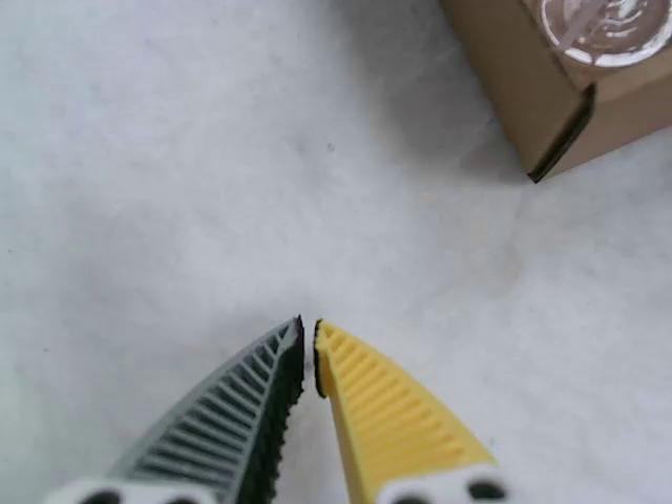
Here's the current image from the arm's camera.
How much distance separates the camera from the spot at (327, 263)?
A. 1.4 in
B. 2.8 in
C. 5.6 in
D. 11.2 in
C. 5.6 in
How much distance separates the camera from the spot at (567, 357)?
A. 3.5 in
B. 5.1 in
B. 5.1 in
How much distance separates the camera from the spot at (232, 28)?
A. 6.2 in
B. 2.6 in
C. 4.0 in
A. 6.2 in
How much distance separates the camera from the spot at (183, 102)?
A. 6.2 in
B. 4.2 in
A. 6.2 in
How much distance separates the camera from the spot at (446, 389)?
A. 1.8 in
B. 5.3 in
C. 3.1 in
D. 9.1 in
B. 5.3 in
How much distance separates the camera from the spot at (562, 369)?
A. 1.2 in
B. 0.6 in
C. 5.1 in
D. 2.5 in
C. 5.1 in
